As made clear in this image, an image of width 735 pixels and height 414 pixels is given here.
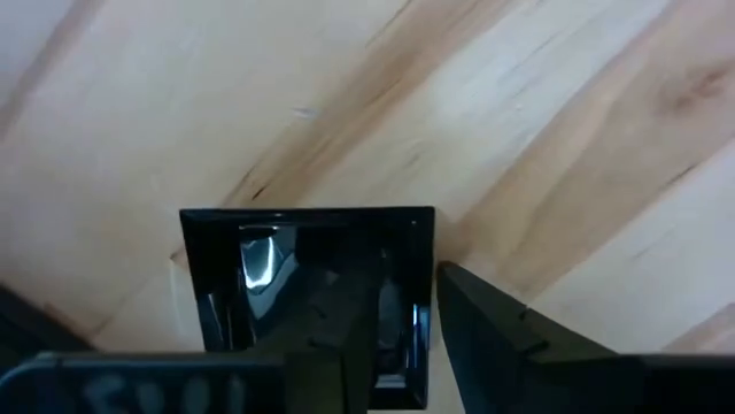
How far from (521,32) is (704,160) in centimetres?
6.0

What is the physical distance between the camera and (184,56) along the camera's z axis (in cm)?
9.3

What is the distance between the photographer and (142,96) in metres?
0.096

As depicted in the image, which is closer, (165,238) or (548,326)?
(548,326)

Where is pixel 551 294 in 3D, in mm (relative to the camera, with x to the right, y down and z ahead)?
(55, 26, 112)

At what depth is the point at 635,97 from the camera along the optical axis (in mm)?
93

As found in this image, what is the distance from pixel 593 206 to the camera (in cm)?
10.2

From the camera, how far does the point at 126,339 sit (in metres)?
0.122

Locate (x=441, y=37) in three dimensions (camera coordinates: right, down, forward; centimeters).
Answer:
(1.7, -4.2, 9.0)

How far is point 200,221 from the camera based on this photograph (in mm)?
102

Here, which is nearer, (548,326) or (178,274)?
(548,326)

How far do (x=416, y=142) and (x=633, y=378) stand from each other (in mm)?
71

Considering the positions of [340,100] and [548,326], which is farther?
[340,100]

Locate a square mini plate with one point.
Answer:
(310, 286)

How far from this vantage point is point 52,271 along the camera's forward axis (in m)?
0.114

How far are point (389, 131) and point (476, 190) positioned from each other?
0.029 meters

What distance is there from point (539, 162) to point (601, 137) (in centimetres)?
1.7

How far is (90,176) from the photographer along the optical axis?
0.340 ft
